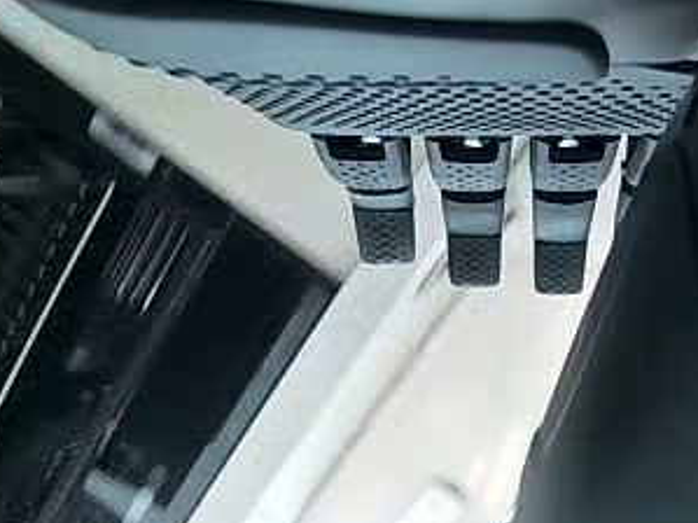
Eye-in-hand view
* **the spot at (262, 451) distance from viewpoint:** 59 cm
* **closer: the spot at (171, 169) or the spot at (687, 57):** the spot at (687, 57)
* **depth at the spot at (5, 162):** 63 cm
* **estimated depth of the spot at (267, 197):** 57 cm
* **camera range to the spot at (598, 318):** 7 cm
* **measured depth of the spot at (190, 218):** 59 cm
* **real distance the spot at (267, 197) to the spot at (171, 169):** 8 cm
* **3D dist the spot at (598, 318) to the spot at (5, 162):** 63 cm
